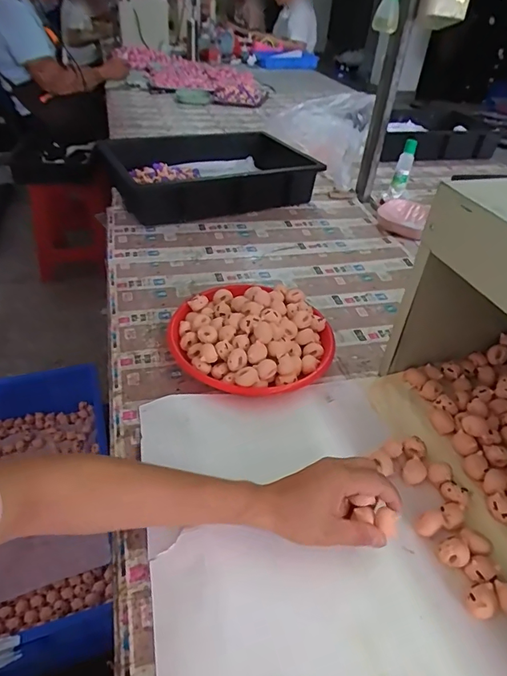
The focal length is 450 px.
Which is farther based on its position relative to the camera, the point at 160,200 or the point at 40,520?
the point at 160,200

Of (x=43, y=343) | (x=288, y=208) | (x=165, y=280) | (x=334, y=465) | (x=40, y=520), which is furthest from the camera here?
(x=43, y=343)

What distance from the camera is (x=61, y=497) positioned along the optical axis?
1.271 ft

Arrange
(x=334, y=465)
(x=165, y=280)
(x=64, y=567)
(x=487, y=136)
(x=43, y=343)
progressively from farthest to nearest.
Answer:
(x=43, y=343) → (x=487, y=136) → (x=64, y=567) → (x=165, y=280) → (x=334, y=465)

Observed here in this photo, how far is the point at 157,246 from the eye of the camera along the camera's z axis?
2.905ft

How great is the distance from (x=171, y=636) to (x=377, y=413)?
0.345m

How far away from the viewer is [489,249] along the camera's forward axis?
430 millimetres

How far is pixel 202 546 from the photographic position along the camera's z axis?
0.430 meters

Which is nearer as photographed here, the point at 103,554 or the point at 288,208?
the point at 103,554

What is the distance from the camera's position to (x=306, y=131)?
1284mm

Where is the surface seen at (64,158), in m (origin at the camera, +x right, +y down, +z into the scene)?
(-0.843, -0.799, 2.006)

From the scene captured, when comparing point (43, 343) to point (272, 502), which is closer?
point (272, 502)

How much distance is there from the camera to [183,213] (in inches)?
39.33

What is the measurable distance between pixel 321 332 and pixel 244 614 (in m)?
0.389

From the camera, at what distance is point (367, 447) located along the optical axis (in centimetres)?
54.2

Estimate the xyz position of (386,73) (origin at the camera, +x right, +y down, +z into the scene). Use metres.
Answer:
(0.281, -0.560, 0.954)

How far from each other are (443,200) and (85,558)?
3.016ft

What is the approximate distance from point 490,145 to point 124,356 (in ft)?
4.343

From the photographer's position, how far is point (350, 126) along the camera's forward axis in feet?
4.224

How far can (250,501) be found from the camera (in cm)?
41.6

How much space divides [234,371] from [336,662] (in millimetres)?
322

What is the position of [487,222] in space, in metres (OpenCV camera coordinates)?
(0.222, -0.110, 0.428)

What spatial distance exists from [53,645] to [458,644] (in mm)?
656
